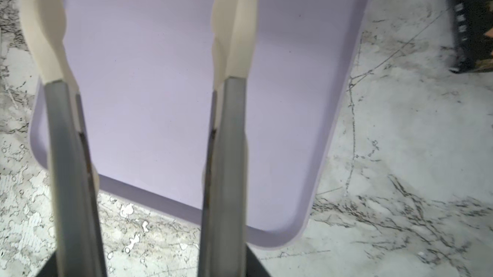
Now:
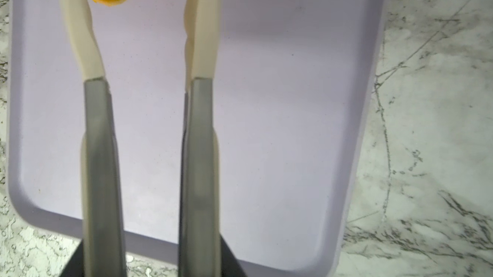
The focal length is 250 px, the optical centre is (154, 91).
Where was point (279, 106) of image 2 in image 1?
[274, 91]
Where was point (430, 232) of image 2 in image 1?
[379, 208]
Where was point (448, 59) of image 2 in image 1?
[404, 72]
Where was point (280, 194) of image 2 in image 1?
[266, 164]
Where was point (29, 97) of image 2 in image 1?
hidden
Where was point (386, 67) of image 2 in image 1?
[359, 72]
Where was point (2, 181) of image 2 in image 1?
[22, 129]
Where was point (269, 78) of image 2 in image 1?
[269, 68]
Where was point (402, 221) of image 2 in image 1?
[359, 196]
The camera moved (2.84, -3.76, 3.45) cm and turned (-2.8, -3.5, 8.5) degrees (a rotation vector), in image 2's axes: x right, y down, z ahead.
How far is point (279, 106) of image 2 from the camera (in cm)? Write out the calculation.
In image 1: (274, 91)
Lens distortion: small
With the camera's turn undone = (274, 91) rotated by (2.8, 3.5, -8.5) degrees = (291, 59)
Disparity in y = 59 - 106 = -47 px
Pixels from centre = 59 - 91 = -32 px
Depth = (focal length × move down - pixels from centre × move ahead) / disparity = (250 × (-3.76) - (-32) × 3.45) / (-47) = (-940 - (-110.4)) / (-47) = -829.6 / (-47) = 17.7 cm
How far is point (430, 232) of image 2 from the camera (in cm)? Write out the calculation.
In image 1: (379, 208)
Lens distortion: small, but non-square pixels can throw off triangulation
Depth ≈ 17.1 cm
